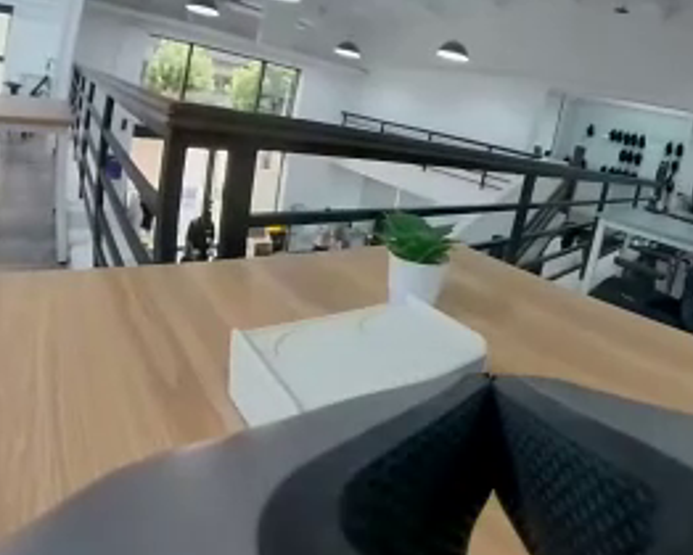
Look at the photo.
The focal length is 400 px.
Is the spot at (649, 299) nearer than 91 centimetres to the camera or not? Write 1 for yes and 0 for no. 0
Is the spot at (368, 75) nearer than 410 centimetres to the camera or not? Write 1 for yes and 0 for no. 0
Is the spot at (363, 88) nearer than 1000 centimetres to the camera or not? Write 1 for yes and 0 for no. 1
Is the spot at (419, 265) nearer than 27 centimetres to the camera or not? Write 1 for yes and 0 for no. 0
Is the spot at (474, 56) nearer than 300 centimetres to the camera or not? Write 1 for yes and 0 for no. 0
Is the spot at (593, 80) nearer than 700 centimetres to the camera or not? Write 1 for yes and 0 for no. 1
